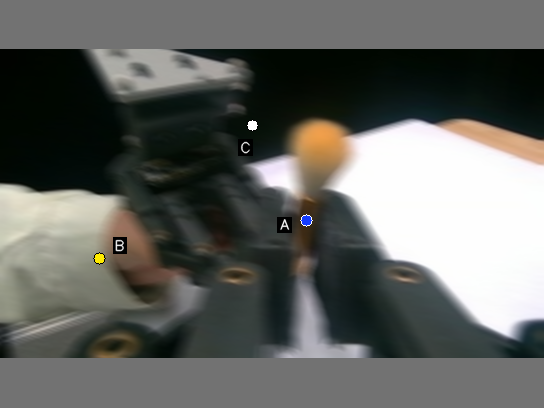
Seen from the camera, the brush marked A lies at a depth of 3.7 inches.
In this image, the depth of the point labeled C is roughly 39.8 inches.
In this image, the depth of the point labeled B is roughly 9.5 inches.
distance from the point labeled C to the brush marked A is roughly 37.3 inches
